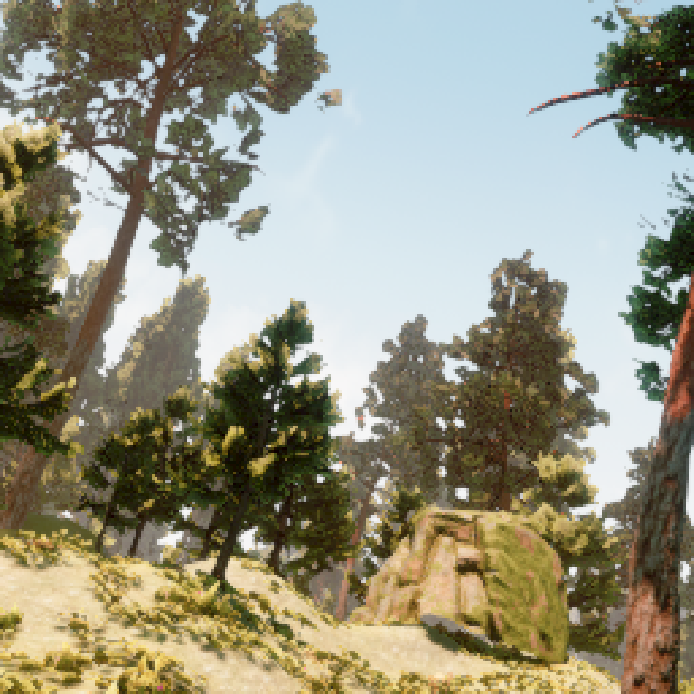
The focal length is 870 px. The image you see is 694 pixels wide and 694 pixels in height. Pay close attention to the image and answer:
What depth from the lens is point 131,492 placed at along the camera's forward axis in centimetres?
1896

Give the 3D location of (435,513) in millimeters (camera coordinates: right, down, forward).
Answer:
(2319, 4813, 26437)

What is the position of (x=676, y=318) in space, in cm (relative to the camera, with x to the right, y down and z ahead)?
(563, -56, 1657)

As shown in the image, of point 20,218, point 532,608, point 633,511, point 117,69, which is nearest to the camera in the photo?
point 20,218

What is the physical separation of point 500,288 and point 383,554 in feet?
101

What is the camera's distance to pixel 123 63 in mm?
55071

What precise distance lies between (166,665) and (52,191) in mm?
58076

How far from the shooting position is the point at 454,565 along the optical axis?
987 inches

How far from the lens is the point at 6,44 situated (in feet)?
173

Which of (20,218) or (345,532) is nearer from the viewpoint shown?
(20,218)

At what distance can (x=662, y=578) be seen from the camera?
1270cm

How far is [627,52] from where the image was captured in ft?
59.5

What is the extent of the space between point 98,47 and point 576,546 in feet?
131

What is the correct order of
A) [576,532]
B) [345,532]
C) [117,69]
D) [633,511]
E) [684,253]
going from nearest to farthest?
1. [684,253]
2. [345,532]
3. [576,532]
4. [117,69]
5. [633,511]

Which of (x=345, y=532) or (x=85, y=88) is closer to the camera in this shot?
(x=345, y=532)

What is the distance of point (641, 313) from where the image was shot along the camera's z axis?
1702 cm

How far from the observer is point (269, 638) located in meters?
15.6

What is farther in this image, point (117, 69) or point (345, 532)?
point (117, 69)

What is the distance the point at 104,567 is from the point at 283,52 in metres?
46.2

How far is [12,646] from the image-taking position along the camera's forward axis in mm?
11374

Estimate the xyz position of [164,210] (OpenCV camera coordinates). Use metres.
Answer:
(-10.70, -7.90, 48.29)

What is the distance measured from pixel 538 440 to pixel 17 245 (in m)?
36.0

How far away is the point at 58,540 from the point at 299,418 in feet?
18.6
